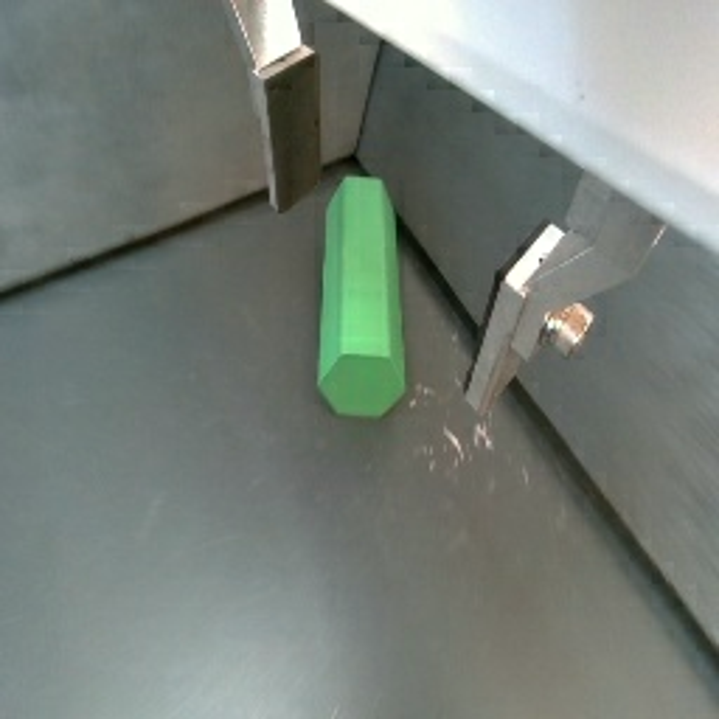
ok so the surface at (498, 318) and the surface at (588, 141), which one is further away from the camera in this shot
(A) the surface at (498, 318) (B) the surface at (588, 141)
A
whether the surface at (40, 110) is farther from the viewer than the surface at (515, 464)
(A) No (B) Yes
B
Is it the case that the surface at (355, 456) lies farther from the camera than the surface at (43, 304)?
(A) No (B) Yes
A
